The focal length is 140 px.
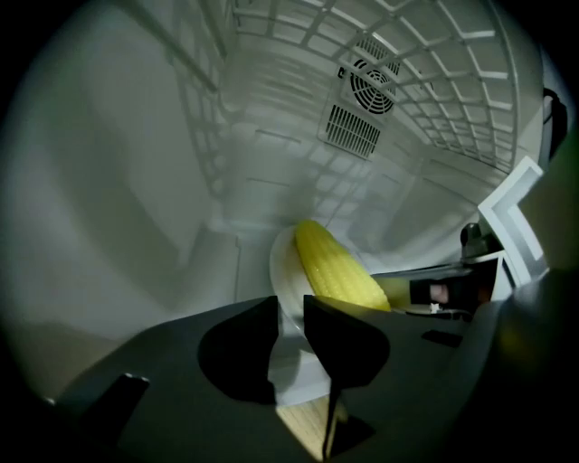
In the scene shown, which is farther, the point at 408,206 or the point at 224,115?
the point at 408,206

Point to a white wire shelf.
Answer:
[452, 99]

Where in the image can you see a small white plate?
(282, 270)

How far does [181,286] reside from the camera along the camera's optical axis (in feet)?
0.316

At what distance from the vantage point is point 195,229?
13.9 cm

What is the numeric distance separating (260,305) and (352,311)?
0.178ft

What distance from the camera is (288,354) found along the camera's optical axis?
9.0cm

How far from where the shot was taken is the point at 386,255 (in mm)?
251

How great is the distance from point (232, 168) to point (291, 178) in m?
0.077

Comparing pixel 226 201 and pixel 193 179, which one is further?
pixel 226 201

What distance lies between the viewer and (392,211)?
246mm

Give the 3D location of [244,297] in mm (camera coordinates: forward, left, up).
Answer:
(120, 44, -64)

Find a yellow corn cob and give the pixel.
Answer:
(336, 269)

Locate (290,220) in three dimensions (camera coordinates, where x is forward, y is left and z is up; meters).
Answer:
(0.214, 0.000, 0.017)

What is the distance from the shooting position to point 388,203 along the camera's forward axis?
0.236 metres

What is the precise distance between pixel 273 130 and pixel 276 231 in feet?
0.448

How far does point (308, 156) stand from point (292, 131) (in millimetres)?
39

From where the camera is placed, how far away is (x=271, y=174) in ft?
0.556

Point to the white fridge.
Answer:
(153, 209)

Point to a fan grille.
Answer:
(369,89)

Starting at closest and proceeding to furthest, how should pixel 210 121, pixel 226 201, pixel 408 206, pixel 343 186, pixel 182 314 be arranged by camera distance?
1. pixel 182 314
2. pixel 210 121
3. pixel 226 201
4. pixel 343 186
5. pixel 408 206

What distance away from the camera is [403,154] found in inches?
7.14
